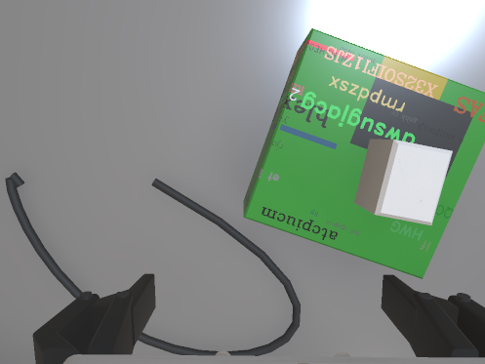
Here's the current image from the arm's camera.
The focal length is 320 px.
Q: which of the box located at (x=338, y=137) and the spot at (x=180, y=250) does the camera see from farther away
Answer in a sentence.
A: Checking the box located at (x=338, y=137) against the spot at (x=180, y=250), the farther from the camera turns out to be the spot at (x=180, y=250).
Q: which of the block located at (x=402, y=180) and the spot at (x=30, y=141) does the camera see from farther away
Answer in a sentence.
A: Checking the block located at (x=402, y=180) against the spot at (x=30, y=141), the farther from the camera turns out to be the spot at (x=30, y=141).
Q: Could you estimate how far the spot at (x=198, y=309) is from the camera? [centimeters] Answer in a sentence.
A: Seen from the camera, the spot at (x=198, y=309) lies at a depth of 18.6 centimeters.
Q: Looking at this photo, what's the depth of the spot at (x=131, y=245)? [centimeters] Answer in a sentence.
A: From the lens, the spot at (x=131, y=245) is about 18.1 centimeters away.
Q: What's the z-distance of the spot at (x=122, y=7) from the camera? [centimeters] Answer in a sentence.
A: From the lens, the spot at (x=122, y=7) is about 16.3 centimeters away.
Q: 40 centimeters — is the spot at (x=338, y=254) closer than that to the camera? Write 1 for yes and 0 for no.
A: 1
